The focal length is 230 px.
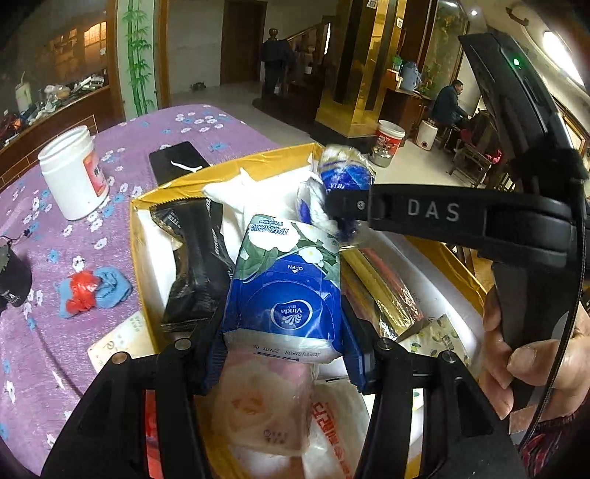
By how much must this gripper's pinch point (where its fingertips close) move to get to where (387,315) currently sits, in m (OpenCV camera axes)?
(0.073, 0.017, 0.011)

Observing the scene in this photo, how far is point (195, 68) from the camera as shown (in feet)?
10.249

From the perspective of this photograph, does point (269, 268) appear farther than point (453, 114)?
No

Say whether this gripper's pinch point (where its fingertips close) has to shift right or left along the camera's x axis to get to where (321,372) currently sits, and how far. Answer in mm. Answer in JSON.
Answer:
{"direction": "right", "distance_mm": 27}

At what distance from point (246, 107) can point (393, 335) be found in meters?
3.245

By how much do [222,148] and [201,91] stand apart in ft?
13.914

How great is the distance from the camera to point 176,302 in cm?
14.0

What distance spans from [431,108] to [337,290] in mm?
3698

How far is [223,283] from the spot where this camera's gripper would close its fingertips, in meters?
0.045

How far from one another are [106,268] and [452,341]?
0.290 m

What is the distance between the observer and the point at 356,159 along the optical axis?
16.1cm

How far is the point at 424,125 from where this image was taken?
2.381m

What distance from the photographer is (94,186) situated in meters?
0.213

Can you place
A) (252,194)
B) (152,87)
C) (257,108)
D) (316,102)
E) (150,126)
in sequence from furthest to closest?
(257,108)
(316,102)
(152,87)
(150,126)
(252,194)

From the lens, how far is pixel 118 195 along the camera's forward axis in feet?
0.823

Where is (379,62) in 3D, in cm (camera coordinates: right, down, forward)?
(83.3, -155.6, 138.8)

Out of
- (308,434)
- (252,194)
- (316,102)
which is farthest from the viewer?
(316,102)

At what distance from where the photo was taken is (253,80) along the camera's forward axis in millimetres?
3964

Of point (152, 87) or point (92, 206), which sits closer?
point (92, 206)

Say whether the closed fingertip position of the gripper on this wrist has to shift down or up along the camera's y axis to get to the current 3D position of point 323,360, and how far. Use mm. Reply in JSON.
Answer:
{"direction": "down", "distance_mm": 19}

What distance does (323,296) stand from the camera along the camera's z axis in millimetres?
99

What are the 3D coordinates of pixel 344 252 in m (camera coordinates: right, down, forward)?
(0.049, 0.009, 0.177)

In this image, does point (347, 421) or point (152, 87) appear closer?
point (347, 421)

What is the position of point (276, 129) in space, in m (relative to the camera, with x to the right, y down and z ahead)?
(-0.080, -1.197, 2.232)

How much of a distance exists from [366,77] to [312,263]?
2015 mm

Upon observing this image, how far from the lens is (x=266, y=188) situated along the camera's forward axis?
255 mm

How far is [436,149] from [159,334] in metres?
3.923
